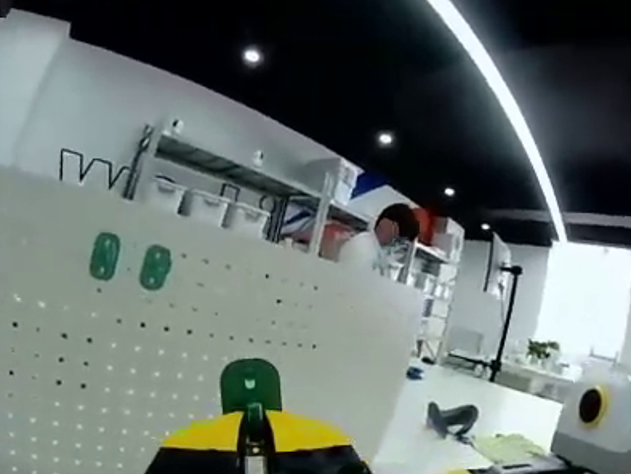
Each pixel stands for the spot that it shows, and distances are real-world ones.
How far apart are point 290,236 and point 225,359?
299.8cm

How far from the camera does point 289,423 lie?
0.294 ft

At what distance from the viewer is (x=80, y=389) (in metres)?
0.25

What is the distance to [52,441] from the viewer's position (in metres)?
0.22

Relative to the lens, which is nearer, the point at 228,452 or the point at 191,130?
the point at 228,452

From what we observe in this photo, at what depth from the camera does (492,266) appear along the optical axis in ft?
6.18

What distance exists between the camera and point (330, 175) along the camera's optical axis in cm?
295.6

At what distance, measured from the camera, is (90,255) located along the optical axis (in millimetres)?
260

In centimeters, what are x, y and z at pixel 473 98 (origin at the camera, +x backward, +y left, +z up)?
(-279.9, -155.7, 130.2)

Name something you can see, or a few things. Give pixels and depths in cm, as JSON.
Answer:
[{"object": "white pegboard", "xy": [48, 361], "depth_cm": 23.1}, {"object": "green hook", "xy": [250, 386], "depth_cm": 12.7}]

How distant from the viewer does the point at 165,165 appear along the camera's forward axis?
254.7cm

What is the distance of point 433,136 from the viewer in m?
3.62

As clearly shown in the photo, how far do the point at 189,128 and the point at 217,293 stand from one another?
9.069 feet

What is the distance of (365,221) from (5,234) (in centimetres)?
337.3

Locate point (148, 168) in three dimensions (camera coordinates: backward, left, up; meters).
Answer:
(-1.911, 1.032, 0.443)

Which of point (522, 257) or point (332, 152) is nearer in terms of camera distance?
point (332, 152)

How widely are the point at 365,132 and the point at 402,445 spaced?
348.0 centimetres

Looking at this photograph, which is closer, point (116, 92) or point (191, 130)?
point (116, 92)
